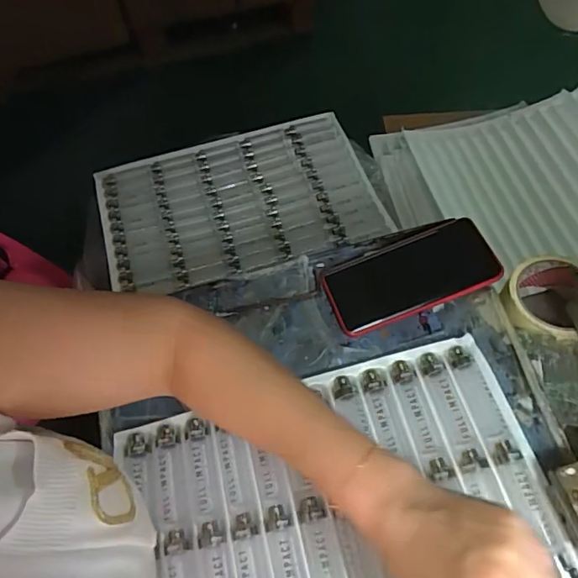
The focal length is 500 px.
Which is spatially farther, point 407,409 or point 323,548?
point 407,409

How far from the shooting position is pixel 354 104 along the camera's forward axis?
194.7 cm

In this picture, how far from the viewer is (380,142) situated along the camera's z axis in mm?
990

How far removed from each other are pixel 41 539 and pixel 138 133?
1761 millimetres

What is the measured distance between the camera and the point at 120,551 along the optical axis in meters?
0.276

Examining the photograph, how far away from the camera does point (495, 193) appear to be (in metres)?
0.940

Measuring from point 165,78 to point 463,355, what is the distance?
1.772m

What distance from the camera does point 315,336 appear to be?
1.588 feet

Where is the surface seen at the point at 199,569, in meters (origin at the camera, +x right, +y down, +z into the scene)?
(-0.069, 0.215, 0.381)

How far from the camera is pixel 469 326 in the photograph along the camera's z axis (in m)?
0.464

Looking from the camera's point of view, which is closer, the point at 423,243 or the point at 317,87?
the point at 423,243

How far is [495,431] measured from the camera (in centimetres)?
41.0

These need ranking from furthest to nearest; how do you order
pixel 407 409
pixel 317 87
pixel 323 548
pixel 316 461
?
1. pixel 317 87
2. pixel 407 409
3. pixel 323 548
4. pixel 316 461

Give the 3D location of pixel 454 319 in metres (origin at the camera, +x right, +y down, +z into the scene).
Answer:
(0.157, 0.029, 0.472)

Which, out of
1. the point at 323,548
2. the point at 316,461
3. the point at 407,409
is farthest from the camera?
the point at 407,409

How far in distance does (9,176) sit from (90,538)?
1.741 m

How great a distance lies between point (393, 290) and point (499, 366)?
0.120 meters

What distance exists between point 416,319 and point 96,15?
1.485 metres

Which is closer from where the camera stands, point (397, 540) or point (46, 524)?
point (46, 524)

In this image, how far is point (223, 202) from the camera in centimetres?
88.3

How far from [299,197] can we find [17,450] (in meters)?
0.689

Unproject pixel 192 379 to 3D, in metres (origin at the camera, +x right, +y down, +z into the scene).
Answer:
(-0.065, 0.061, 0.334)

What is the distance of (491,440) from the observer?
40.8 cm
